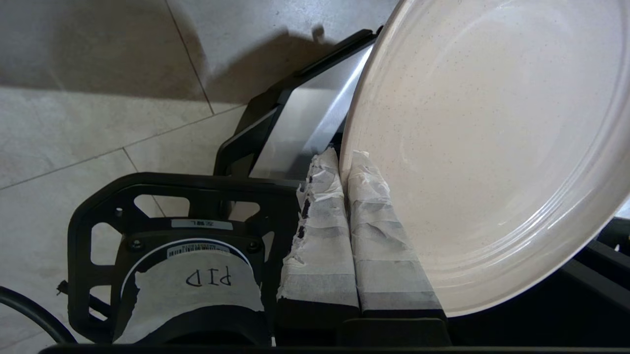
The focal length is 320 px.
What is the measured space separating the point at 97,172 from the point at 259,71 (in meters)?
0.371

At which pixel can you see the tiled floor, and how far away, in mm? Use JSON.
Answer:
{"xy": [74, 123], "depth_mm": 566}

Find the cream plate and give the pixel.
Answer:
(491, 147)

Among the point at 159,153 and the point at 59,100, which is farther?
the point at 159,153

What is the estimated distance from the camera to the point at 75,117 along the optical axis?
0.562m

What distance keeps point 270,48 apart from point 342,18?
15.8 cm

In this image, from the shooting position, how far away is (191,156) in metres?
0.670

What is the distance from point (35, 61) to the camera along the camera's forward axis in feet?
1.674

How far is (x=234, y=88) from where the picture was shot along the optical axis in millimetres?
632

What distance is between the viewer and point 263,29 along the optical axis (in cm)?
60.1

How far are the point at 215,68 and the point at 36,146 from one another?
34.4cm

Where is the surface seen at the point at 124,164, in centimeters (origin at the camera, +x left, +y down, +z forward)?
(37.8, -3.2, 63.1)

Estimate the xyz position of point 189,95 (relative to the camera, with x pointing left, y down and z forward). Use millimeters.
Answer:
(242, -164, 611)

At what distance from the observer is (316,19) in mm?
625

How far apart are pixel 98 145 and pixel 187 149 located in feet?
0.509

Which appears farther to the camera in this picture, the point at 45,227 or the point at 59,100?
the point at 45,227

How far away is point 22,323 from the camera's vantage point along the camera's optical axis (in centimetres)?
70.2

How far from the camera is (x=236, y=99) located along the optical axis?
0.646 m
